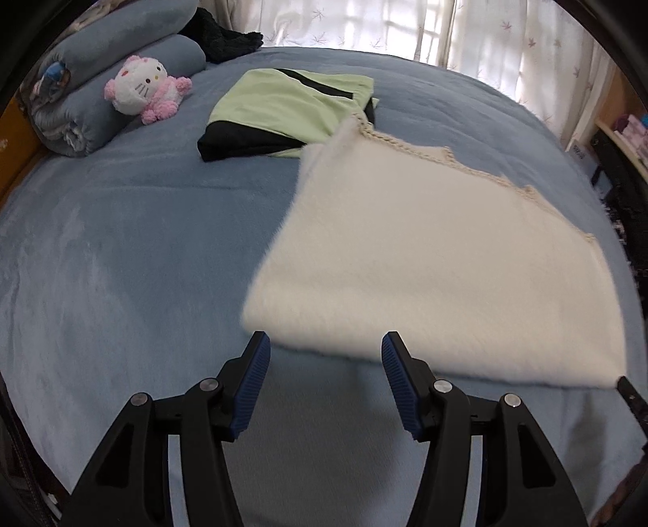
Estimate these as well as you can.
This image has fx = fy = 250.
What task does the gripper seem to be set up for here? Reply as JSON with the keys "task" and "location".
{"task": "folding or handling clothes", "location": "on a bed"}

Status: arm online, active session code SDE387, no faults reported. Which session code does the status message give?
The active session code is SDE387.

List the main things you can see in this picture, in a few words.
Bed, clothes, plush toy, rolled bedding, curtains, black grippers

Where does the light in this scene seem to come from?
Daylight seems to come through the curtained window at the back.

Camera distance of the blue bed at pixel (x=121, y=243)? Use a full sentence.
The z-distance from the camera to the blue bed at pixel (x=121, y=243) is 0.231 metres.

